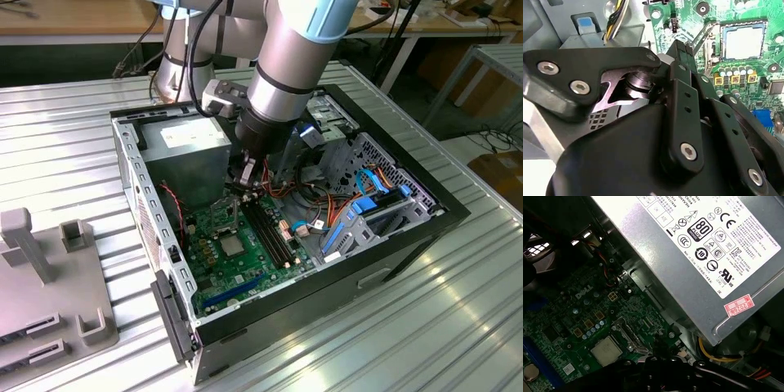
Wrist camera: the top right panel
Q: Please compute the straight-line distance between the cpu @ (x=743, y=41) and the point at (x=562, y=55). I need it in centimetres.
A: Looks like 17.3cm.
Q: How far would I have to move to get from the point at (x=597, y=64) to the point at (x=579, y=138) in a straight line in centimetres?
A: About 3.7cm.
Q: Which would the camera see as farther away: the cpu @ (x=743, y=41) or the point at (x=671, y=75)?
A: The cpu @ (x=743, y=41), I'd say.
